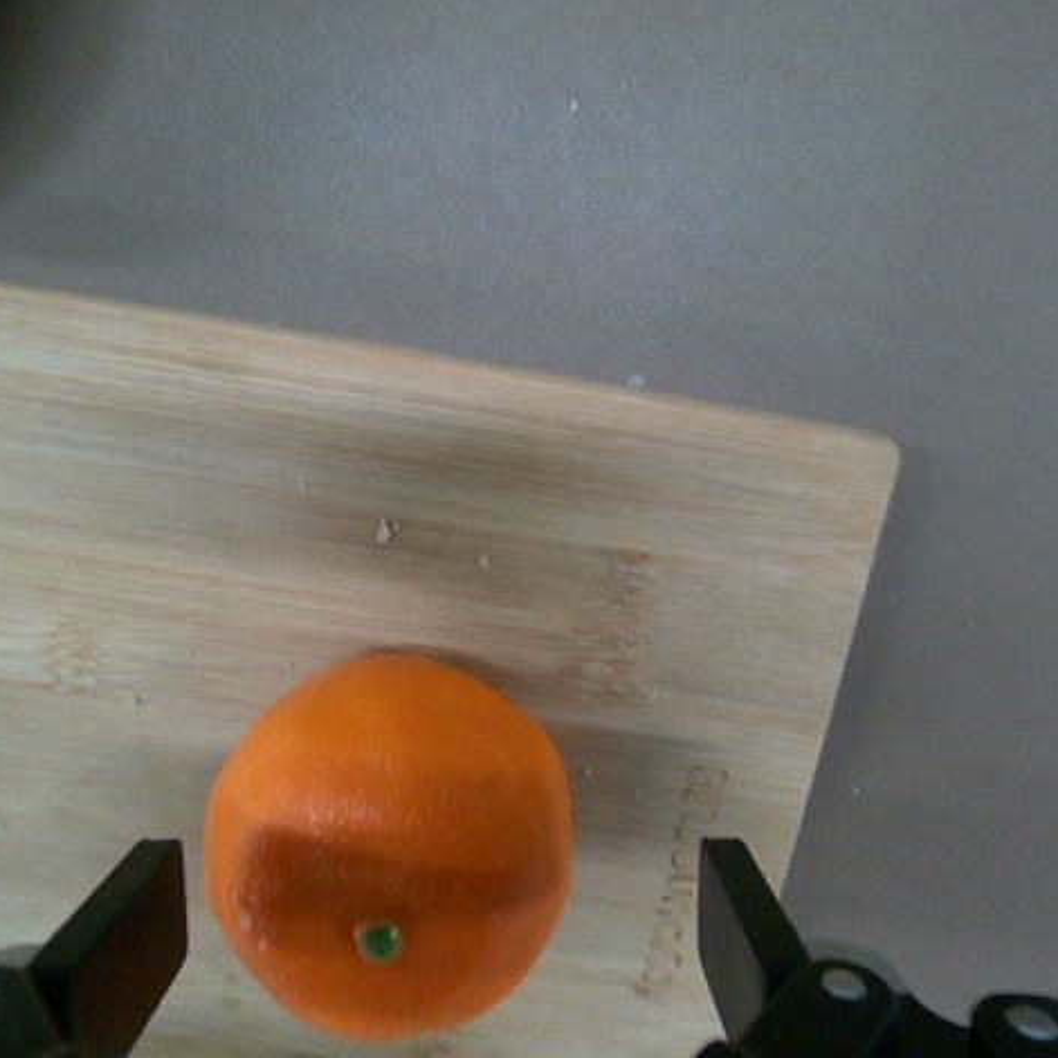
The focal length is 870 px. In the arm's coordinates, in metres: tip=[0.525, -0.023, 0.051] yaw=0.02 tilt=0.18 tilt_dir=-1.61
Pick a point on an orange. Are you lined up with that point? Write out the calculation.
Orange: pixel (389, 827)
Where the gripper would land: (445, 857)
Offset right in the image ≈ -0.008 m
Offset up in the image ≈ 0.013 m
Image right, in the arm's axes = (cos(yaw), sin(yaw)) = (cos(0.02), sin(0.02)) = (1.000, 0.020)
Image up, in the arm's axes = (-sin(yaw), cos(yaw)) = (-0.020, 1.000)
Move = offset right · image right + offset up · image up = -0.008 · (1.000, 0.020) + 0.013 · (-0.020, 1.000) = (-0.008, 0.013) m
New position = tip + move = (0.525, -0.023) + (-0.008, 0.013) = (0.517, -0.010) m
Distance to move = √((-0.008)² + 0.013²) = 0.015 m
Lined up (within 0.02 m)? 0.015 < 0.02, so yes
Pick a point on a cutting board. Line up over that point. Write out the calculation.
Cutting board: pixel (120, 517)
Where the gripper would land: (445, 857)
Offset right in the image ≈ -0.075 m
Offset up in the image ≈ 0.056 m
Image right, in the arm's axes = (cos(yaw), sin(yaw)) = (cos(0.02), sin(0.02)) = (1.000, 0.020)
Image up, in the arm's axes = (-sin(yaw), cos(yaw)) = (-0.020, 1.000)
Move = offset right · image right + offset up · image up = -0.075 · (1.000, 0.020) + 0.056 · (-0.020, 1.000) = (-0.076, 0.054) m
New position = tip + move = (0.525, -0.023) + (-0.076, 0.054) = (0.449, 0.031) m
Distance to move = √((-0.076)² + 0.054²) = 0.093 m
Lined up to begin with (within 0.02 m)? 0.093 ≥ 0.02, so no
